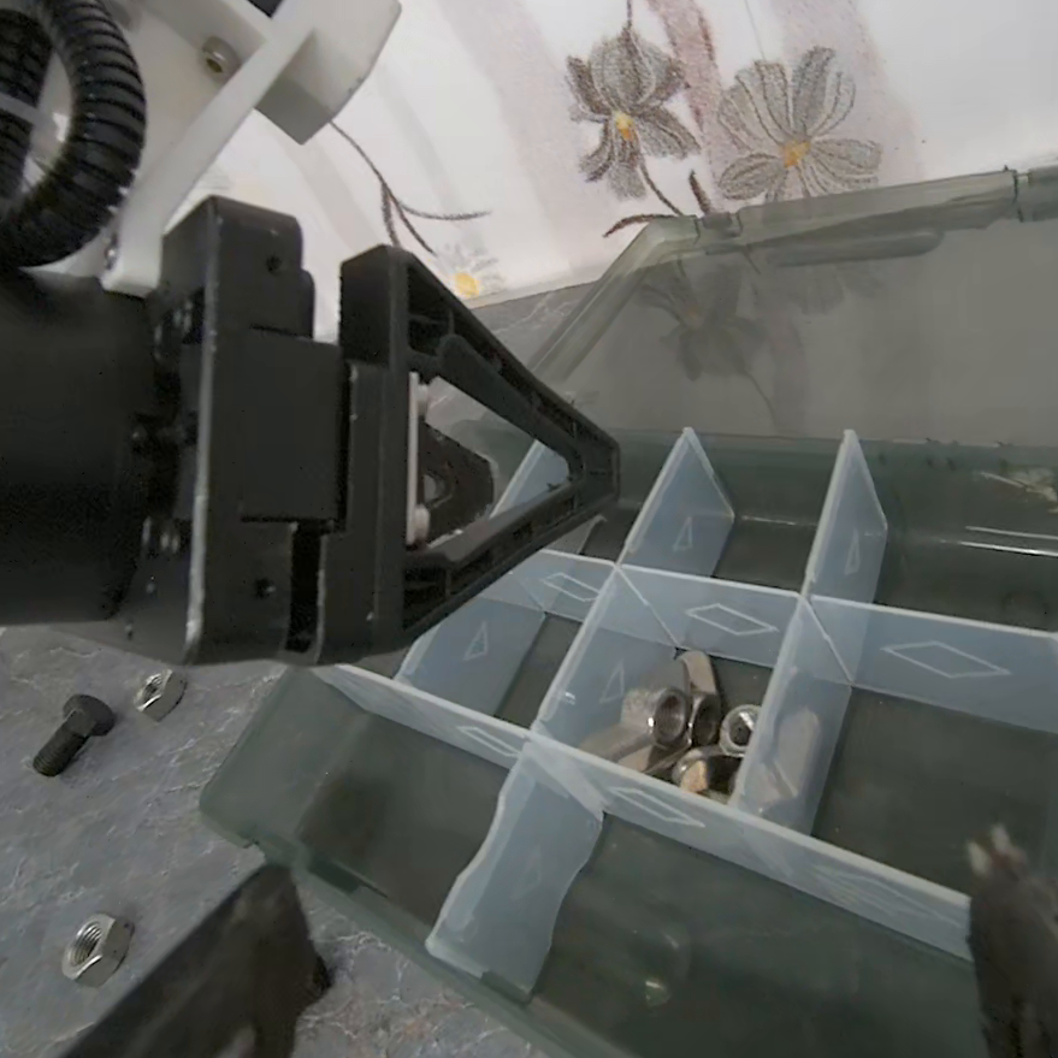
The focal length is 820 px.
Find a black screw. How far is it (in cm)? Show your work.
Position in the image: (87, 716)
Opposite edges: (53, 775), (98, 699)
Size in pixels = sqrt((98 - 53)**2 + (775 - 699)**2) = 88 px
Real size ~ 4.7 cm
Distance from the camera = focal length * real size / size in pixels = 820 * 4.7 / 88 = 43.8 cm
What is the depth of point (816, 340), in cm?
40.6
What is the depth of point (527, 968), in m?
0.262
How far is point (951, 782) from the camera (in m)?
0.247
